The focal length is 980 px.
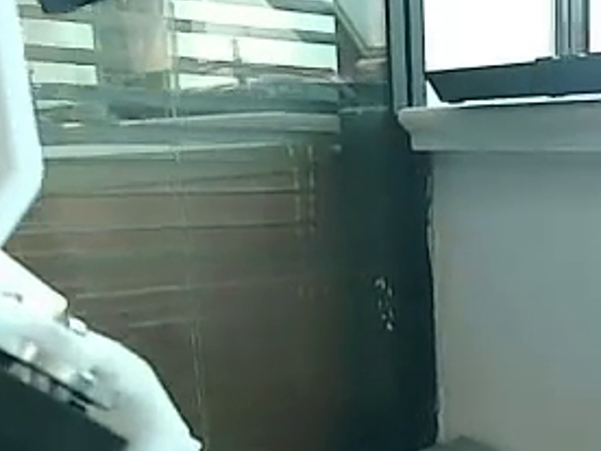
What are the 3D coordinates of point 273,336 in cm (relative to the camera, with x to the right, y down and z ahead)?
(-2.0, 8.1, 72.0)

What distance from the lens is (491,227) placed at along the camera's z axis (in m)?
0.68

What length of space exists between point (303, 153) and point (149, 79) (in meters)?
0.12

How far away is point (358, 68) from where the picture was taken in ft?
2.43

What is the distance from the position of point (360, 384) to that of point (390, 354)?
3.3 cm

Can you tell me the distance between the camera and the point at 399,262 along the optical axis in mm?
740

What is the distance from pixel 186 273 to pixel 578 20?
378 mm

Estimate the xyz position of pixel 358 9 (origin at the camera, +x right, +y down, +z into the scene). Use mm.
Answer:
(43, -157, 738)

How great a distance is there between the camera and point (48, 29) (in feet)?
2.17

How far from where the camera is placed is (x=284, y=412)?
0.73m

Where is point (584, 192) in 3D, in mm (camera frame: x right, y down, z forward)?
(175, -21, 594)

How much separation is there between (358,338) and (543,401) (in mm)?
160

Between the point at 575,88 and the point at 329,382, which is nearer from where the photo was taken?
the point at 575,88

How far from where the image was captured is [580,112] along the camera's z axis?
21.60 inches

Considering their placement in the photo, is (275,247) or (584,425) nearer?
(584,425)

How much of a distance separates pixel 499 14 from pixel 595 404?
12.68 inches

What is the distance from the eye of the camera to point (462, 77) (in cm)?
61.6

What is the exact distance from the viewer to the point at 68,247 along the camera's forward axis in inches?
25.95

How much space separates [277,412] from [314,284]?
0.324 feet

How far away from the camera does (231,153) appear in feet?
2.33
